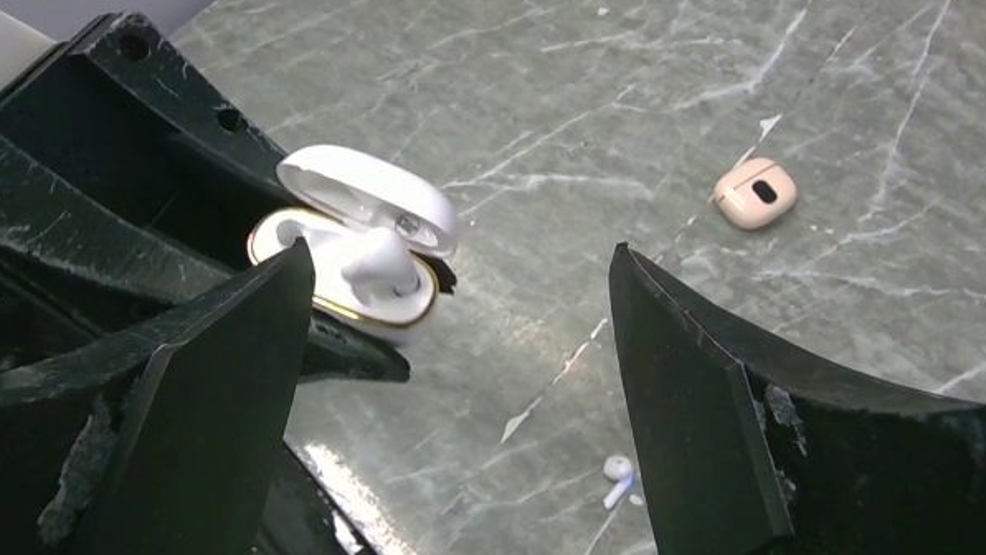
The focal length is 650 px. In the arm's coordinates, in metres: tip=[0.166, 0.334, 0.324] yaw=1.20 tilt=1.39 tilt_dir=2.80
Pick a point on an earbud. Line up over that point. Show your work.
Earbud: at (382, 273)
Where the gripper would land: (557, 449)
Error right in the picture ≈ -0.023 m
Error up in the picture ≈ 0.003 m
Picture right, in the arm's axes = (cos(yaw), sin(yaw)) = (cos(1.20), sin(1.20)) = (0.362, 0.932)
Picture up, in the arm's axes = (-sin(yaw), cos(yaw)) = (-0.932, 0.362)
Move = error right * picture right + error up * picture up = -0.023 * (0.362, 0.932) + 0.003 * (-0.932, 0.362) = (-0.011, -0.020) m
New position = tip + move = (0.166, 0.334) + (-0.011, -0.020) = (0.155, 0.314) m
Length of the move = sqrt((-0.011)^2 + (-0.020)^2) = 0.023 m
Lined up before moving (within 0.02 m)? 0.023 >= 0.02, so no
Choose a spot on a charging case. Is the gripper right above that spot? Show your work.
Charging case: at (357, 194)
Where the gripper would land: (557, 449)
Error right in the picture ≈ -0.030 m
Error up in the picture ≈ 0.024 m
Picture right, in the arm's axes = (cos(yaw), sin(yaw)) = (cos(1.20), sin(1.20)) = (0.362, 0.932)
Picture up, in the arm's axes = (-sin(yaw), cos(yaw)) = (-0.932, 0.362)
Move = error right * picture right + error up * picture up = -0.030 * (0.362, 0.932) + 0.024 * (-0.932, 0.362) = (-0.033, -0.019) m
New position = tip + move = (0.166, 0.334) + (-0.033, -0.019) = (0.133, 0.315) m
Length of the move = sqrt((-0.033)^2 + (-0.019)^2) = 0.038 m
Lined up (within 0.02 m)? 0.038 >= 0.02, so no
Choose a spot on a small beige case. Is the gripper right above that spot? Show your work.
Small beige case: at (757, 190)
Where the gripper would land: (557, 449)
Error right in the picture ≈ 0.151 m
Error up in the picture ≈ 0.164 m
Picture right, in the arm's axes = (cos(yaw), sin(yaw)) = (cos(1.20), sin(1.20)) = (0.362, 0.932)
Picture up, in the arm's axes = (-sin(yaw), cos(yaw)) = (-0.932, 0.362)
Move = error right * picture right + error up * picture up = 0.151 * (0.362, 0.932) + 0.164 * (-0.932, 0.362) = (-0.098, 0.200) m
New position = tip + move = (0.166, 0.334) + (-0.098, 0.200) = (0.068, 0.534) m
Length of the move = sqrt((-0.098)^2 + 0.200^2) = 0.223 m
Lined up (within 0.02 m)? 0.223 >= 0.02, so no
